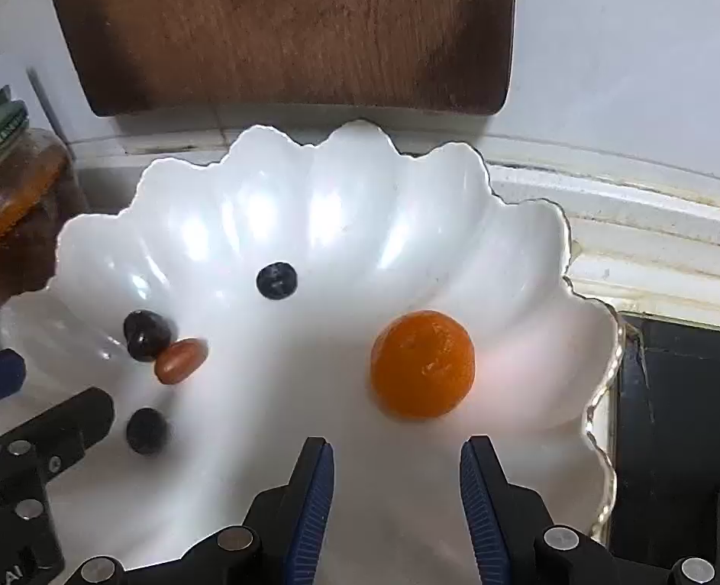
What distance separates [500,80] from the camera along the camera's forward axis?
0.185m

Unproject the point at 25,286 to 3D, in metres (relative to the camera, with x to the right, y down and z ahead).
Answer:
(-0.199, -0.007, 0.228)

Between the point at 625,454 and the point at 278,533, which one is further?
the point at 625,454

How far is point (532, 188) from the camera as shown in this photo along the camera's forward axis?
9.89 inches

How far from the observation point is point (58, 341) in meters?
0.218

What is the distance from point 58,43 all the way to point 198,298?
0.240 metres

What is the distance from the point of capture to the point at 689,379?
0.638 feet

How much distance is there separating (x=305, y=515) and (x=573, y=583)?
51 mm

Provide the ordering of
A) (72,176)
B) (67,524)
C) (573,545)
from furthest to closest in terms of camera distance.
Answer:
(72,176)
(67,524)
(573,545)

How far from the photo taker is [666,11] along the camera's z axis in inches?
6.17

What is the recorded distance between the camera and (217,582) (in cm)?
6.3

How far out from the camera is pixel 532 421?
0.551 feet

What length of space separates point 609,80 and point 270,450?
0.244m

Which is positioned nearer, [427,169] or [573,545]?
[573,545]

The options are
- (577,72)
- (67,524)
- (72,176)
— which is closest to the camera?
(67,524)

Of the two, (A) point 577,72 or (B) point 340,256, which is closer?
(A) point 577,72

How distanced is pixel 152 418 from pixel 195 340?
0.154 feet

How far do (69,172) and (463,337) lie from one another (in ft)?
0.803

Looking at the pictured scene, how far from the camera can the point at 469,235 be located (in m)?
0.230

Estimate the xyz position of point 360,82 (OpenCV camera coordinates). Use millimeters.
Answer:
(-1, -100, 210)

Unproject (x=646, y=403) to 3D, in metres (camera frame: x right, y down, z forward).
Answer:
(0.137, 0.052, 0.192)

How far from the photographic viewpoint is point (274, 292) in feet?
0.841

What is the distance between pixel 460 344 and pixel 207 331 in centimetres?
14.0
